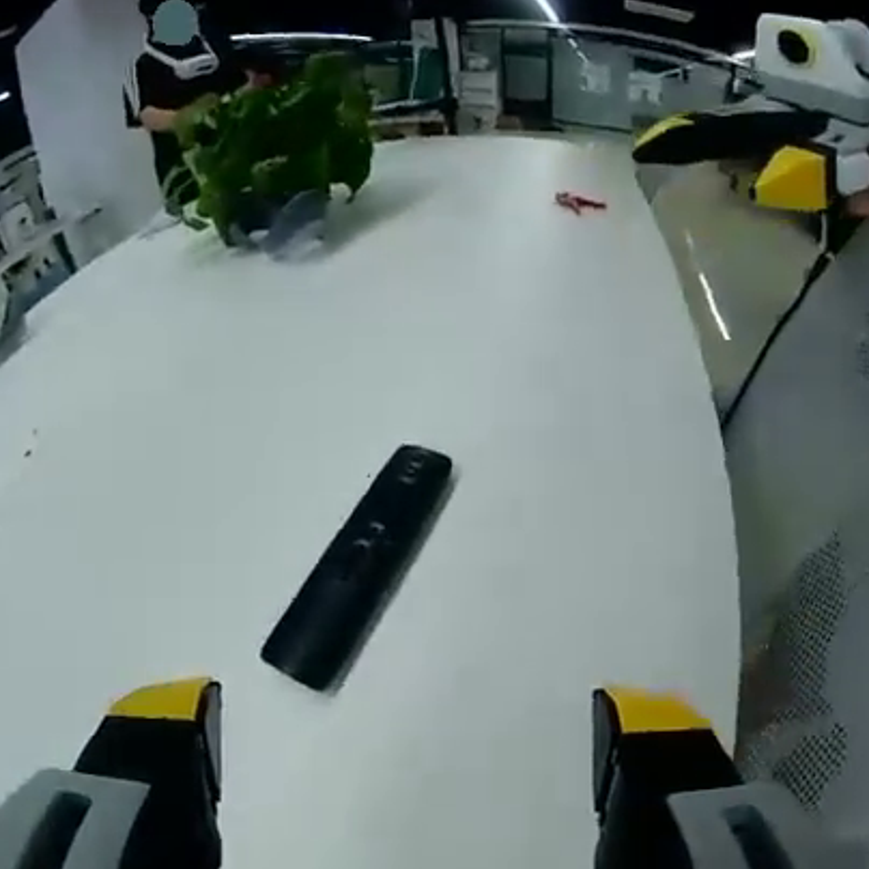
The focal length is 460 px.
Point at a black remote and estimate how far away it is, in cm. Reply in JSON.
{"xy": [323, 629], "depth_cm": 20.2}
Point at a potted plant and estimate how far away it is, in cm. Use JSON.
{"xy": [269, 147], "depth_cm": 47.1}
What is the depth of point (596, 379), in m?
0.31
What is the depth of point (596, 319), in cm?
36.7
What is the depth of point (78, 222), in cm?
138.3
